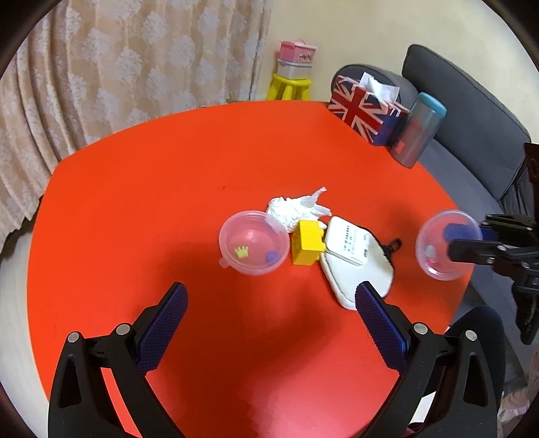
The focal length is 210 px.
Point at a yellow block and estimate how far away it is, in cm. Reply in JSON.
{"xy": [306, 246], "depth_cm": 17.0}
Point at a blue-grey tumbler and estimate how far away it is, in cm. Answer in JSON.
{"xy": [417, 131], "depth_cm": 28.7}
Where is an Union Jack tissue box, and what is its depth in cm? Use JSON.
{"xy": [363, 111], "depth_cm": 34.5}
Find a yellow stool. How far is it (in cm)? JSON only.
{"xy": [290, 85], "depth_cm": 120.2}
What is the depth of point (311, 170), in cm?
27.7
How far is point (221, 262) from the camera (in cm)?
16.6
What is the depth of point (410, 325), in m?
0.066
